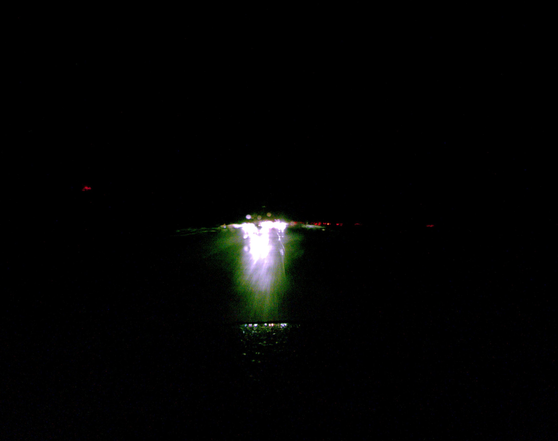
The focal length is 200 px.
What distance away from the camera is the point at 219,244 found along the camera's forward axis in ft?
50.6

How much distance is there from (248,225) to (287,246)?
56.6 meters

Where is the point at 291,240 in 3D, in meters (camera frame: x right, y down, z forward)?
(1.01, 1.54, 16.71)

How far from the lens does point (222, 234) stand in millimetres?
28685

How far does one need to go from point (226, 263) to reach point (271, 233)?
20.5 metres

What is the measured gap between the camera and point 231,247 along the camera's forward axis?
13946mm

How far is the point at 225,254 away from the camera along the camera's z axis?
10.6 meters

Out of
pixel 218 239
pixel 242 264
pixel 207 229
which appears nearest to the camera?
pixel 242 264

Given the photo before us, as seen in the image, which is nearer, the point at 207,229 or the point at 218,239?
the point at 218,239

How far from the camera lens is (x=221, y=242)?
58.2 feet

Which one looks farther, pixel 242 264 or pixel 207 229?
pixel 207 229

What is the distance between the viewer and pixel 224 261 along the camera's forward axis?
880 centimetres

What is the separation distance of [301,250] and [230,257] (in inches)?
153

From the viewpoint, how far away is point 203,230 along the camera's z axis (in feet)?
147

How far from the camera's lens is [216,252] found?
1149 centimetres

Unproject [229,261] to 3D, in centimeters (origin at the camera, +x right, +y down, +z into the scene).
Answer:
(-223, 173, 867)

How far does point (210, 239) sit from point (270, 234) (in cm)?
779

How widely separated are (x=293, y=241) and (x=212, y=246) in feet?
21.5

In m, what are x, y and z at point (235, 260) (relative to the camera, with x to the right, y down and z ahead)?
(-2.06, 1.73, 9.08)

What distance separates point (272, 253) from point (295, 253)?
4.07 ft

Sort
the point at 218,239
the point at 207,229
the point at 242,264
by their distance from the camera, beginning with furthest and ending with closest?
the point at 207,229 → the point at 218,239 → the point at 242,264

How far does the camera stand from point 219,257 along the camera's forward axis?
997 cm
